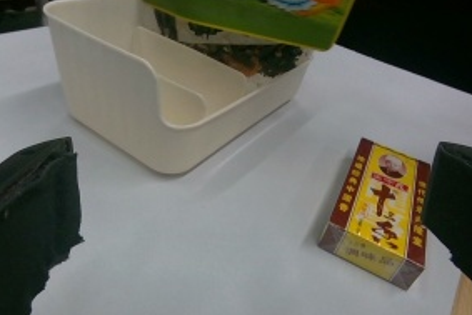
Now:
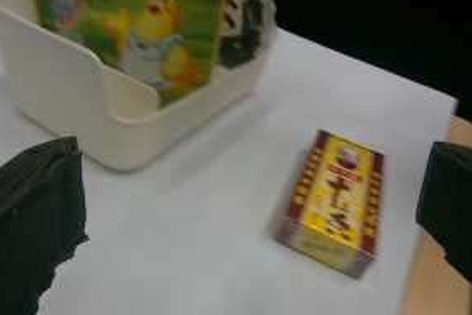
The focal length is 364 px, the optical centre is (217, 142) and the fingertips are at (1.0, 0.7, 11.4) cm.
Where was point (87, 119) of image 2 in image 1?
[137, 124]
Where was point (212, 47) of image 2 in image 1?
[254, 56]
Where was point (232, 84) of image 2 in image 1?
[273, 92]
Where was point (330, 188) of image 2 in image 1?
[375, 196]
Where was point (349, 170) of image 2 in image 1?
[393, 179]
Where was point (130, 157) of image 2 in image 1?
[179, 162]
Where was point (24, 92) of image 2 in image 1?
[77, 99]
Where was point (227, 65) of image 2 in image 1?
[269, 74]
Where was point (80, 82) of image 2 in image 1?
[136, 89]
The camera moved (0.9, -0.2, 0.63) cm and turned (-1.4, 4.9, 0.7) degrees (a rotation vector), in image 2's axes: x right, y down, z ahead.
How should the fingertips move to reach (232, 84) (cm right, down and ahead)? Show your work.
Same point in image 1: (273, 92)
Lens distortion: small
Corrected for the turn = (273, 92) rotated by (1.4, -4.9, -0.7) degrees = (241, 83)
Shift in x = 241 - 232 = 9 px, too small to triangulate
Depth ≈ 32.7 cm
Right of the camera = (x - centre x) × depth / focal length = (232 - 217) × 32.7 / 364 = 1.3 cm
Down from the camera = (y - centre y) × depth / focal length = (84 - 142) × 32.7 / 364 = -5.2 cm
From the fingertips = (right, down, depth) - fingertips = (1.3, -5.2, 32.7) - (1.0, 0.7, 11.4) = (0.3, -5.9, 21.3) cm
If I closed now, would that point be between the fingertips? no
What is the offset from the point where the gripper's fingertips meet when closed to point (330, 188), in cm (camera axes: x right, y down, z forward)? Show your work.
Same point in image 1: (375, 196)
Lens distortion: small
Corrected for the turn = (375, 196) rotated by (1.4, -4.9, -0.7) degrees = (339, 184)
Shift in x = 339 - 330 = 9 px, too small to triangulate
Depth ≈ 25.3 cm
Right of the camera = (x - centre x) × depth / focal length = (330 - 217) × 25.3 / 364 = 7.9 cm
Down from the camera = (y - centre y) × depth / focal length = (188 - 142) × 25.3 / 364 = 3.2 cm
From the fingertips = (right, down, depth) - fingertips = (7.9, 3.2, 25.3) - (1.0, 0.7, 11.4) = (6.9, 2.5, 13.9) cm
If I closed now, would that point be between the fingertips? no
